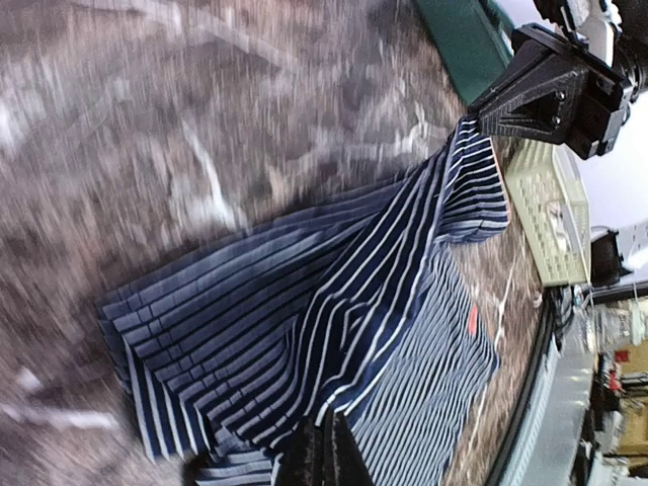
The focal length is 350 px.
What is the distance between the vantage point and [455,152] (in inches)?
7.14

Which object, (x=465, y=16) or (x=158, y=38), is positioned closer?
(x=158, y=38)

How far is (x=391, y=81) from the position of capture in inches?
11.80

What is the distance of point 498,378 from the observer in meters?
0.33

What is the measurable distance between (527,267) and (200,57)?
1.551 feet

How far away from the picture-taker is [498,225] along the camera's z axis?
0.22m

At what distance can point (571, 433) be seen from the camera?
1.782 feet

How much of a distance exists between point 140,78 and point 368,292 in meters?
0.16

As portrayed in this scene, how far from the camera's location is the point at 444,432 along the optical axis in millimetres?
245

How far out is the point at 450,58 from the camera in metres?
0.39

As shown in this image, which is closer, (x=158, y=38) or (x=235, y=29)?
(x=158, y=38)

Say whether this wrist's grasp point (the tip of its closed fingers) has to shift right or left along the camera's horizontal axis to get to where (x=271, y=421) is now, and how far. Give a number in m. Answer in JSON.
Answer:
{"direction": "left", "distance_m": 0.022}

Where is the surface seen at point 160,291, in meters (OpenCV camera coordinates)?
(-0.068, 0.021, 0.143)

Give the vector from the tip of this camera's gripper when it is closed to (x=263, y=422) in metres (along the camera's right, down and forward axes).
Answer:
(-0.026, 0.028, 0.052)

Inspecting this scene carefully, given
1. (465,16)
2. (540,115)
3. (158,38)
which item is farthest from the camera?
(465,16)

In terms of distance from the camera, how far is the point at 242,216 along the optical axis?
17.7cm

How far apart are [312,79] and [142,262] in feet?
0.57

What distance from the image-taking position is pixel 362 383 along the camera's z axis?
122 millimetres

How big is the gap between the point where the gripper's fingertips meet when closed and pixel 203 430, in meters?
0.07

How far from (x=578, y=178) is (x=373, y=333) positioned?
0.70 metres

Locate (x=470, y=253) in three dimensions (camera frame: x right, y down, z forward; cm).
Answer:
(15.5, 0.9, 32.4)

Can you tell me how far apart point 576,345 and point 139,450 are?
2.757ft

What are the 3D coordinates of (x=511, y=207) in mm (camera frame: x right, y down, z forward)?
(278, -53, 437)

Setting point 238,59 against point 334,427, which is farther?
point 238,59

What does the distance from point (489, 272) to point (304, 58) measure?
28.4 cm

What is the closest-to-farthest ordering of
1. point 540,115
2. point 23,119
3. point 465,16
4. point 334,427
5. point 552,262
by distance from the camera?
point 334,427 → point 23,119 → point 540,115 → point 465,16 → point 552,262

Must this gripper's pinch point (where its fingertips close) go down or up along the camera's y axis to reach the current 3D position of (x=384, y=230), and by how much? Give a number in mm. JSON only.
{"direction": "up", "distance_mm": 61}
